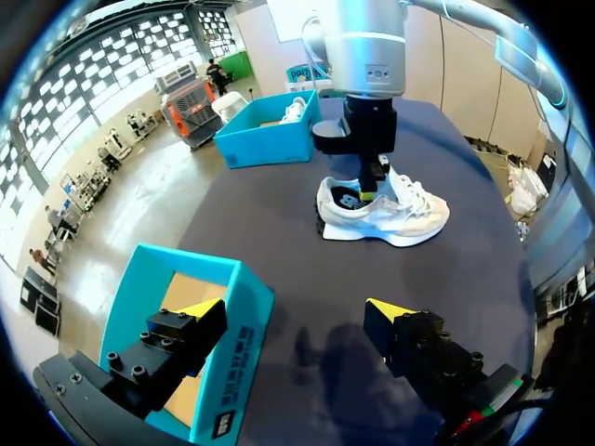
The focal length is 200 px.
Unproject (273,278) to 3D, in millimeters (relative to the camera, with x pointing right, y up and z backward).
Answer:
(-44, -101, -383)

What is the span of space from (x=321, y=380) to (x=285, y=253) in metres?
0.263

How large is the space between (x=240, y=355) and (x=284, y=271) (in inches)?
7.46

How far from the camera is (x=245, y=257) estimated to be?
42.6 cm

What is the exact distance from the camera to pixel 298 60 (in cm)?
166.8

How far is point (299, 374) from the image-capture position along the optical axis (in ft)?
0.858

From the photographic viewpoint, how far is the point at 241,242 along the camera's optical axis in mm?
454

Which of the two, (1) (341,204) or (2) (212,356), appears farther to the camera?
(1) (341,204)

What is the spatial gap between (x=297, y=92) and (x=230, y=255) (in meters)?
0.714

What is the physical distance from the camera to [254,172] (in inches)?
24.30

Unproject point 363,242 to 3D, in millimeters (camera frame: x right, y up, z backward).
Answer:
(140, -29, -386)

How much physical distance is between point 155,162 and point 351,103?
15.299 ft

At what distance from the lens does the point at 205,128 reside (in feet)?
9.236

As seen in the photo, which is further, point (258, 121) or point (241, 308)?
point (258, 121)

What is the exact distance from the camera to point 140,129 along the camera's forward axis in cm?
535.0

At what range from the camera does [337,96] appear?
1690mm

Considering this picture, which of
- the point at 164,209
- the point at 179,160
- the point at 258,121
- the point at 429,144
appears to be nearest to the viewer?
the point at 429,144

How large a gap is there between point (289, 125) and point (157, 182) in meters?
3.235

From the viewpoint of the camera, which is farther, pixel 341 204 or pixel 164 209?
pixel 164 209

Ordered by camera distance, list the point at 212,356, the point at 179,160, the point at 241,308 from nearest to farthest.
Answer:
the point at 212,356 → the point at 241,308 → the point at 179,160

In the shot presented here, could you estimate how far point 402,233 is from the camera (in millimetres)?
335

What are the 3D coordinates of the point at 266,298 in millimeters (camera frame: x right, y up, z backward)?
(-51, -123, -322)

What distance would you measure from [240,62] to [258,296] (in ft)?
28.077
